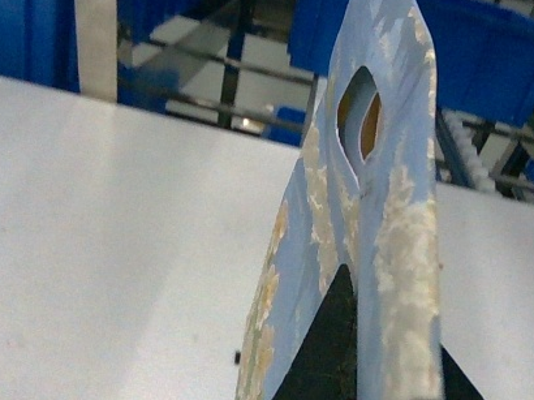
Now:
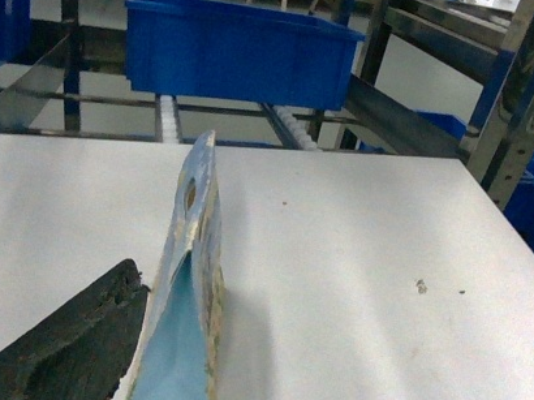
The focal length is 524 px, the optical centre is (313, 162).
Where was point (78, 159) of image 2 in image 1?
[205, 156]
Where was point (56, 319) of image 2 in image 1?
on the gripper
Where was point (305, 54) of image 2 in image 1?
[494, 55]
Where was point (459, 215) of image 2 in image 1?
out of view
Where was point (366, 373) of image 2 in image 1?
out of view
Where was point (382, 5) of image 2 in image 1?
out of view
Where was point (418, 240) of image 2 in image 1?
out of view
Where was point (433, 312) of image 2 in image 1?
out of view
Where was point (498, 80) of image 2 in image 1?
out of view
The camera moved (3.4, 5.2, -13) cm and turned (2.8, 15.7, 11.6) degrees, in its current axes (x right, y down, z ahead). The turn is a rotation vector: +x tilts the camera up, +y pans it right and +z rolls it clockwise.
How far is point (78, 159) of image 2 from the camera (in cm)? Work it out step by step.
Match in image 1: (205, 156)
Lens distortion: small
Corrected for the turn = (205, 156) rotated by (-2.8, -15.7, -11.6) degrees = (47, 222)
Disparity in y = 222 - 159 = 63 px
Pixels from centre = 222 - 162 = 60 px
Depth = (focal length * move down - pixels from centre * move ahead) / disparity = (524 * 5.2 - 60 * (-13)) / 63 = (2724.8 - (-780)) / 63 = 3504.8 / 63 = 55.6 cm
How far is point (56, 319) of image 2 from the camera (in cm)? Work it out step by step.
Match in image 1: it moves with the camera, so can't triangulate
Depth ≈ 8.0 cm
